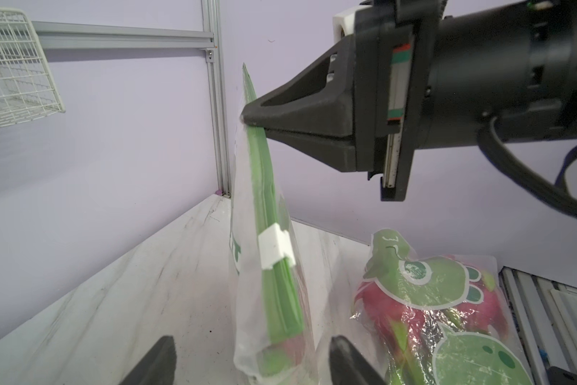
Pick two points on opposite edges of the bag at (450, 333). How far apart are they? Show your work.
Physical size ≈ 16.9 cm
Edge pixels: (389, 353), (510, 315)
Size in pixels = √((510 − 389)² + (353 − 315)²) = 127 px
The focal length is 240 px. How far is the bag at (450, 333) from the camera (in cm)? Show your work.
Distance from the camera = focal length × physical size / size in pixels = 240 × 16.9 / 127 = 31.9 cm
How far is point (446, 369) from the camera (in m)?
0.289
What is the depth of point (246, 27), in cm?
56.3
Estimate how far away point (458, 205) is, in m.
0.505
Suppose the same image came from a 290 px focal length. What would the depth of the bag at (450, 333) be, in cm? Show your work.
Distance from the camera = focal length × physical size / size in pixels = 290 × 16.9 / 127 = 38.6 cm
